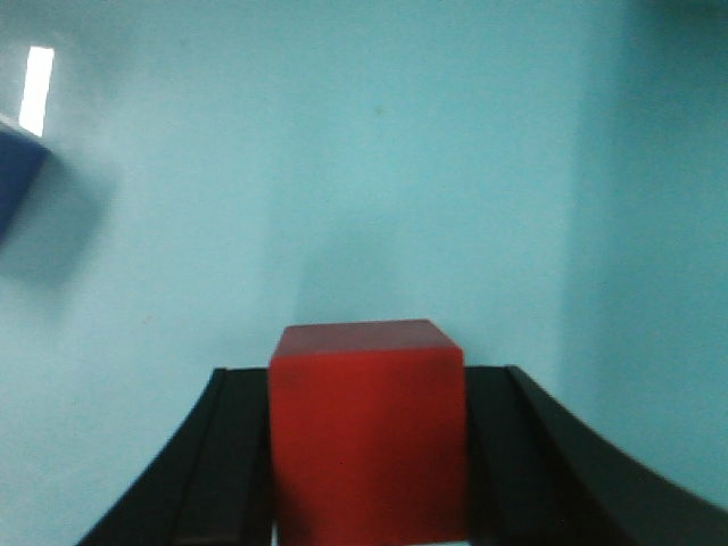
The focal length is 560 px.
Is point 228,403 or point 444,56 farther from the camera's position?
point 444,56

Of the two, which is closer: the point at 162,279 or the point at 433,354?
the point at 433,354

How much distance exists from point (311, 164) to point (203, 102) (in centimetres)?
3.3

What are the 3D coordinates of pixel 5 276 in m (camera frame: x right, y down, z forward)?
(-0.093, 0.006, 0.146)

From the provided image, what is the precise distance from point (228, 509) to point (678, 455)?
5.43 inches

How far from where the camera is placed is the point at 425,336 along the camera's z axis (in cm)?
11.2

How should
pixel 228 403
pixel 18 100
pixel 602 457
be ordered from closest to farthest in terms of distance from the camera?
1. pixel 602 457
2. pixel 228 403
3. pixel 18 100

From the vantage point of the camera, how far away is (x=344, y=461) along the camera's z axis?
0.315 ft

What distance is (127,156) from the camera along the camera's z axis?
0.149m

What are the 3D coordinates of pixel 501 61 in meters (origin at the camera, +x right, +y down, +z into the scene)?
(0.038, -0.054, 0.157)

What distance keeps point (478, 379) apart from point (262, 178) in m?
0.078

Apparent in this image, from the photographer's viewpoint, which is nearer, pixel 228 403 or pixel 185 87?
pixel 228 403

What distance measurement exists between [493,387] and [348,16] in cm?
10.4

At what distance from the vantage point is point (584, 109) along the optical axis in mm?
159

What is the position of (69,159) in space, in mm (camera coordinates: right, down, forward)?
(-76, -25, 147)

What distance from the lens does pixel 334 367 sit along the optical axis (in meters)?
0.095

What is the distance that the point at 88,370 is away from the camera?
5.84 inches

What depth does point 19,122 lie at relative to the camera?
0.146 meters

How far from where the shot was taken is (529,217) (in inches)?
6.20

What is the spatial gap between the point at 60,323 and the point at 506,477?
119 millimetres

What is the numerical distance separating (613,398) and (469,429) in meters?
0.079

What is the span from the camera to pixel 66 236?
14.8 centimetres

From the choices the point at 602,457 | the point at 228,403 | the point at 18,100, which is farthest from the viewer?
the point at 18,100
